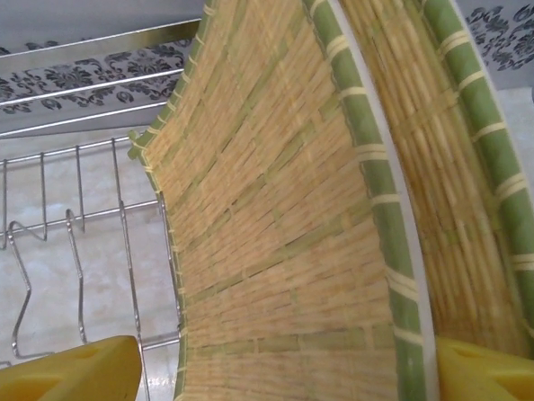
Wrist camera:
- What's the forward offset of the dish rack at pixel (77, 220) from the fingertips along the tool axis in centimeters?
- about 20.5 cm
- How far left or right of the fingertips is the dish rack at pixel (77, 220) in centimeters?
- 17.0 cm left
